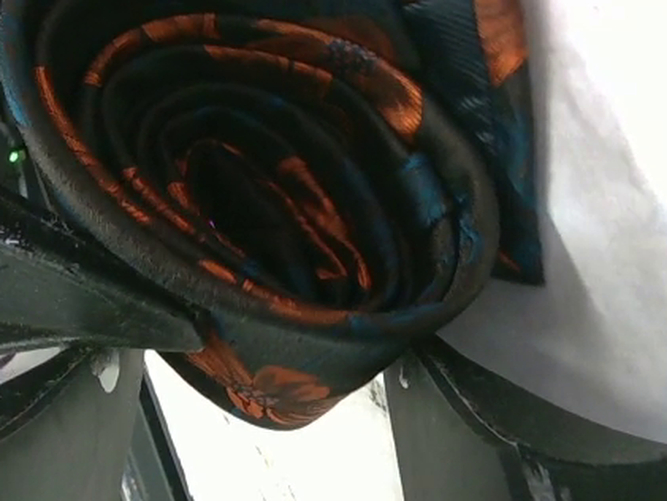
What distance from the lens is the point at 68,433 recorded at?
9.1 cm

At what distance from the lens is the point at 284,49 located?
0.113 metres

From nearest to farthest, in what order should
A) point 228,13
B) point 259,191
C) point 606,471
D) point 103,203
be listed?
point 606,471 → point 103,203 → point 228,13 → point 259,191

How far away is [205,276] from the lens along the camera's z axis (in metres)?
0.087

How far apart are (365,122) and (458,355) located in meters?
0.046

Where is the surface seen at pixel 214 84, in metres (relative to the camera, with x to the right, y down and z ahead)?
(-0.022, -0.031, 0.113)

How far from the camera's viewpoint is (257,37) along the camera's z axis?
111 mm

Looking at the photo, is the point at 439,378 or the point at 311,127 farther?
the point at 311,127

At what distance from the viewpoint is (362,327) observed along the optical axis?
3.72 inches

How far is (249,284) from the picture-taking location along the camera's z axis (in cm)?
9.0

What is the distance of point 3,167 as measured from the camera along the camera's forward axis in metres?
0.331

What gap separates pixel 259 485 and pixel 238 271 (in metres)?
0.169

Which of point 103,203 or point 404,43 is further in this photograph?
point 404,43

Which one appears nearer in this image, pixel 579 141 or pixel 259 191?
pixel 579 141

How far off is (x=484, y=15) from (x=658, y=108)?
0.031m

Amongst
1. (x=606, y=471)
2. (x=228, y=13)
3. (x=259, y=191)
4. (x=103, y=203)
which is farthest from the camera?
(x=259, y=191)

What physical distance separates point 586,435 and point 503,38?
65 mm

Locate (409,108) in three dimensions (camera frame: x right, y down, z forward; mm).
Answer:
(14, -26, 116)

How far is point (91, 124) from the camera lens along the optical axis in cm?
9.1

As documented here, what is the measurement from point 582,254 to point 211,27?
0.251ft

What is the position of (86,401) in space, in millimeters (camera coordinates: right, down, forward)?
(-40, 25, 99)

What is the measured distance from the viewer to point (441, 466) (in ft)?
0.303
